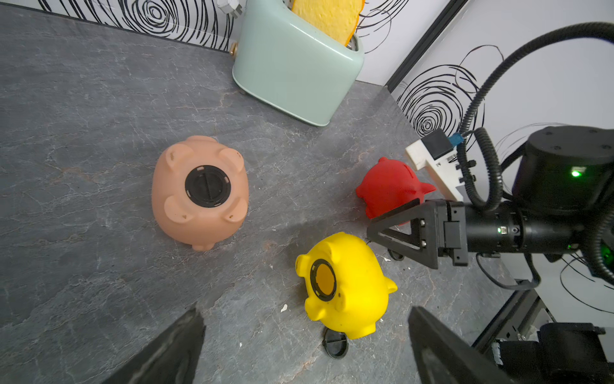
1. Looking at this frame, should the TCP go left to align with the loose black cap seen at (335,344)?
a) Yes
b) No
b
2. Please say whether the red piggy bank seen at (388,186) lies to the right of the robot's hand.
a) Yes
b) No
a
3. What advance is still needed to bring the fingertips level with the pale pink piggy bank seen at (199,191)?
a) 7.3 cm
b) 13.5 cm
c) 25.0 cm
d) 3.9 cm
b
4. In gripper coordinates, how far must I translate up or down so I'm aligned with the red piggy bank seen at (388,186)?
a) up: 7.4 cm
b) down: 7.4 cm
b
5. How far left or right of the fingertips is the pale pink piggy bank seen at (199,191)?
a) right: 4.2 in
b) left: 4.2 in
b
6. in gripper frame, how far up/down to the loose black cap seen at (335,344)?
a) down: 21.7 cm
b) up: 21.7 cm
a
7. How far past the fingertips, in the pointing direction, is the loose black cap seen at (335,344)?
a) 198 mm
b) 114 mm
b
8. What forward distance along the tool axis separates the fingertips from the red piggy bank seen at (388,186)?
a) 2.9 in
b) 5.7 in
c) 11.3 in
c
